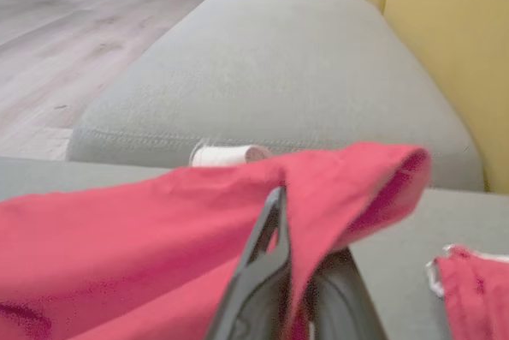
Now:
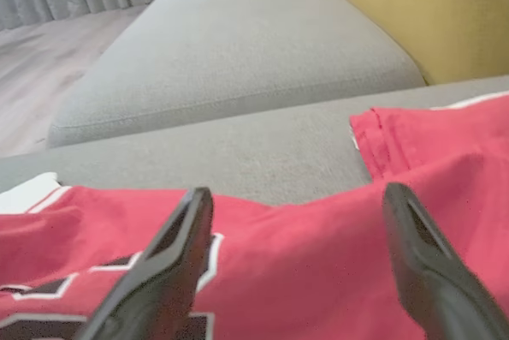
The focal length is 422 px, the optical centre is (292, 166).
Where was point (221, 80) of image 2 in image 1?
[271, 120]
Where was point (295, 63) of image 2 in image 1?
[353, 121]
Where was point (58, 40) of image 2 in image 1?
[102, 3]
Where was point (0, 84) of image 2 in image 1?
[35, 34]
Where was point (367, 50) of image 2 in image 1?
[430, 123]
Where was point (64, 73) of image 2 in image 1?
[101, 39]
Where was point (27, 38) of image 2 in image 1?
out of view
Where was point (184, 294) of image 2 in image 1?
on the gripper
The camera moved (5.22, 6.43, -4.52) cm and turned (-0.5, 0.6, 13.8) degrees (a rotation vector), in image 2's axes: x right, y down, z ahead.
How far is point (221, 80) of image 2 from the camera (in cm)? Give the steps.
In image 1: (271, 120)
Lens distortion: small
With the camera's turn undone = (271, 120) rotated by (0.5, -0.6, -13.8) degrees = (256, 123)
Shift in y = 123 - 80 = 43 px
Pixels from centre = 123 - 166 = -43 px
Depth = (focal length · move down - pixels from centre · move ahead) / shift = (422 · 6.43 - (-43) · (-4.52)) / 43 = (2713.46 - 194.36) / 43 = 2519.1 / 43 = 58.6 cm
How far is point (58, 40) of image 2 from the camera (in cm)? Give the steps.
In image 1: (102, 3)
Lens distortion: small
With the camera's turn undone = (102, 3) rotated by (0.5, -0.6, -13.8) degrees = (62, 49)
Shift in y = 49 - 40 = 9 px, too small to triangulate
Estimated depth ≈ 270.4 cm
